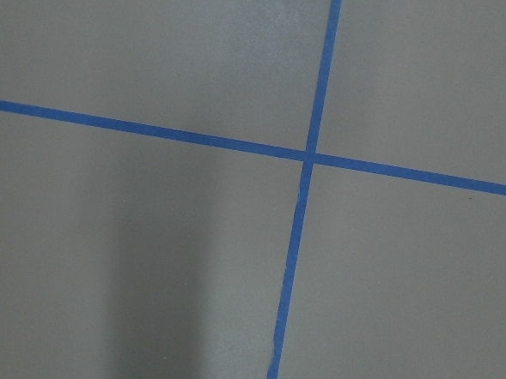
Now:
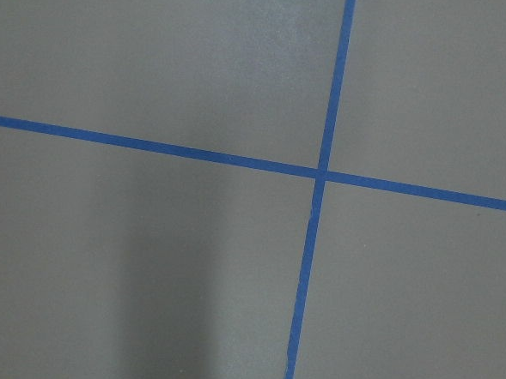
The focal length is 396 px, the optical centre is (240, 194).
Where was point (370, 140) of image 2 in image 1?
[360, 121]
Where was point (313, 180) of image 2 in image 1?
[300, 163]
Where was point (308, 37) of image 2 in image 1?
[297, 14]
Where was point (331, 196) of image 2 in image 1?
[318, 179]
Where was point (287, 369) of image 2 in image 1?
[273, 356]
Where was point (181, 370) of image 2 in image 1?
[165, 357]
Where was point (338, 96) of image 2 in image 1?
[328, 76]
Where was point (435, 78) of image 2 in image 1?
[428, 57]
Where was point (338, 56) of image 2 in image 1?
[327, 33]
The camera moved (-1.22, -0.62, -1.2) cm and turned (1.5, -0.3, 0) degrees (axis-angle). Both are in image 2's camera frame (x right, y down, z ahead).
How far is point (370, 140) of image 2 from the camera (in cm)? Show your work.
Same point in image 1: (360, 121)
Lens distortion: small
Without the rotation = (360, 121) rotated by (-1.5, 0.3, 0) degrees = (362, 132)
Shift in x = 362 - 370 = -8 px, too small to triangulate
Depth ≈ 40.3 cm
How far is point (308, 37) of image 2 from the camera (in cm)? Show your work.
Same point in image 1: (297, 14)
Lens distortion: small
Without the rotation = (297, 14) rotated by (-1.5, 0.3, 0) degrees = (298, 26)
Shift in y = 26 - 37 = -11 px
Pixels from centre = 26 - 194 = -168 px
Depth = (focal length · move down - pixels from centre · move ahead) / shift = (396 · (-0.62) - (-168) · (-1.2)) / (-11) = (-245.52 - 201.6) / (-11) = -447.12 / (-11) = 40.6 cm
